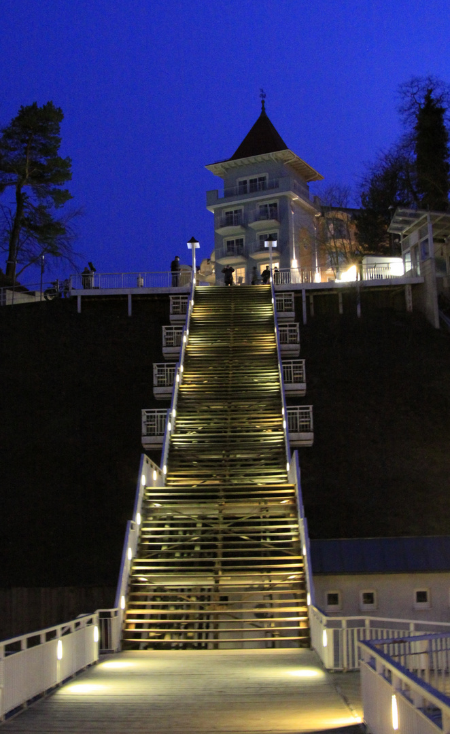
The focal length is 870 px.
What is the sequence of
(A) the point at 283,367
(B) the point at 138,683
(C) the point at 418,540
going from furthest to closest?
(A) the point at 283,367, (C) the point at 418,540, (B) the point at 138,683

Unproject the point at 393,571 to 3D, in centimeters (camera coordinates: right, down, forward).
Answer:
(384, 467, 1988)

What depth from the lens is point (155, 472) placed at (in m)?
17.6

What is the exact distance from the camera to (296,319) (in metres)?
37.4

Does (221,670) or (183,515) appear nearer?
(221,670)

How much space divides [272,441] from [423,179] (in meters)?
30.2

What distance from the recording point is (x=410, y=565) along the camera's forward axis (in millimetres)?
19969

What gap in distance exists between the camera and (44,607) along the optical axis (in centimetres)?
2144

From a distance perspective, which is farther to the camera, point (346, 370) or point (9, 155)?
point (9, 155)

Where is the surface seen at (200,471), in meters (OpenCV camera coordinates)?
(-0.52, 2.24, 18.72)

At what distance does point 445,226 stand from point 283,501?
2379 cm

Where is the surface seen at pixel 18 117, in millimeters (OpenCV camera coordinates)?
(-11543, -13939, 48781)

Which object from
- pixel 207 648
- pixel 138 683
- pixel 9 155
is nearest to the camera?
pixel 138 683

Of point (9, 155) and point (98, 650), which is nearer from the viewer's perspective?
point (98, 650)

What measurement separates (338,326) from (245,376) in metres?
12.9

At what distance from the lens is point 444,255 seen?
37000mm

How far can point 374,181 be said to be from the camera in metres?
58.2

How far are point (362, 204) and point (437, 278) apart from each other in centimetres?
2391

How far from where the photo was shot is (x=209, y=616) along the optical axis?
17.2m

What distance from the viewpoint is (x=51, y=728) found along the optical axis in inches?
318

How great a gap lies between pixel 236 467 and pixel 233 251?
36.3 m

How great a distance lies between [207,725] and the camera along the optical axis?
8.20m

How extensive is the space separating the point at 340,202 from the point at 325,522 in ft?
125
